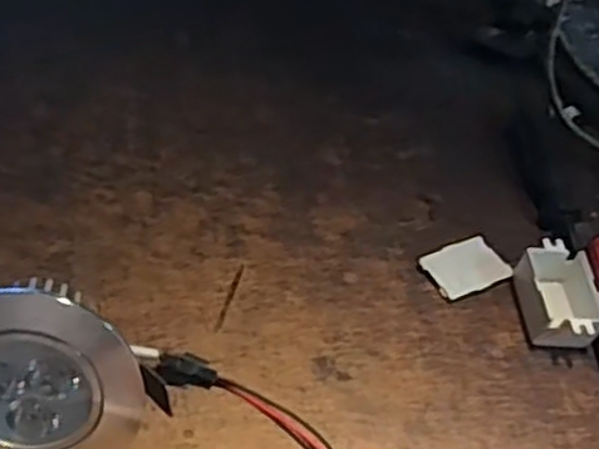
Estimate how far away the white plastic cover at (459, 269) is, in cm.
40.7
